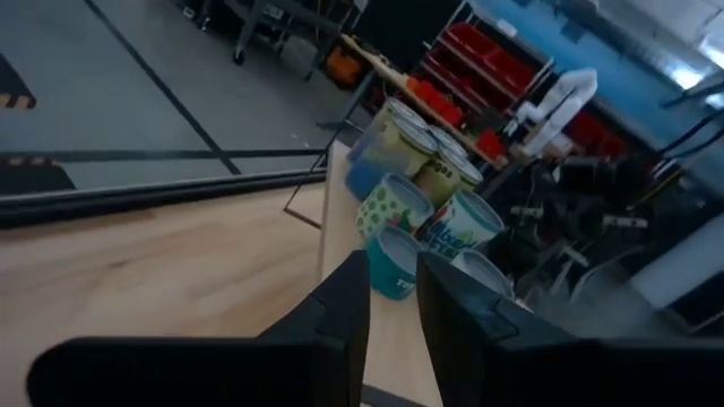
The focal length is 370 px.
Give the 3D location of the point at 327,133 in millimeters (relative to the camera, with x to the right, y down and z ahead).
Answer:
(-334, -665, 3322)

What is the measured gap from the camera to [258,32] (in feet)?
12.487

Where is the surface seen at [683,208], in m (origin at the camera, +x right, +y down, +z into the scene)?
(3.182, 0.012, 3.605)

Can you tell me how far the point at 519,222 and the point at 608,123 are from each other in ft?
13.130

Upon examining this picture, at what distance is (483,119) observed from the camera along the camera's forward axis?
2.874 meters

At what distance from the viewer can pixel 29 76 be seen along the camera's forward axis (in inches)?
65.43

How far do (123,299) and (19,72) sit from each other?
1.994 metres

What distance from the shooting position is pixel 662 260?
12.237 ft

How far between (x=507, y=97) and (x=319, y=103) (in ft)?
6.310

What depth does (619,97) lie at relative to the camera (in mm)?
3682

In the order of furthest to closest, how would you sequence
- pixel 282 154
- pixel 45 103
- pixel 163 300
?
1. pixel 282 154
2. pixel 45 103
3. pixel 163 300

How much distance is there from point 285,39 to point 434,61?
1697 millimetres

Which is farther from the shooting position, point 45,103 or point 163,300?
point 45,103

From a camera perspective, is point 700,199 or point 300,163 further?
point 700,199

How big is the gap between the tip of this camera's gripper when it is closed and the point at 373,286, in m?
0.216

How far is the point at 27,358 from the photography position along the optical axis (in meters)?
0.262

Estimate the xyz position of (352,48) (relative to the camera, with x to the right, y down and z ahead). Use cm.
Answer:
(-10.5, -138.8, 317.9)

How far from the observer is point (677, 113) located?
350.0 centimetres

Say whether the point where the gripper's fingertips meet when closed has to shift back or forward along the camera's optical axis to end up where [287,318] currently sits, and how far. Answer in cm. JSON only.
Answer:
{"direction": "back", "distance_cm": 4.4}

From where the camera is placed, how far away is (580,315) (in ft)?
10.377

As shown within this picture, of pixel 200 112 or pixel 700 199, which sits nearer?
pixel 200 112

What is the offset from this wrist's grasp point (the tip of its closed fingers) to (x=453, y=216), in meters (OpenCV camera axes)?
(0.083, -0.009, 0.275)

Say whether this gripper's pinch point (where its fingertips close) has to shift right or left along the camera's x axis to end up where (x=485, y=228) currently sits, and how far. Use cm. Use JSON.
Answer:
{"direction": "right", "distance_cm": 11.5}

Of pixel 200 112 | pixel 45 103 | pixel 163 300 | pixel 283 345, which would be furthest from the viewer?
pixel 200 112

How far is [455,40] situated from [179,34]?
8.278 ft

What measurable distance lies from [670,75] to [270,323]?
4.516 m

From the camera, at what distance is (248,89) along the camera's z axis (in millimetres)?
3016
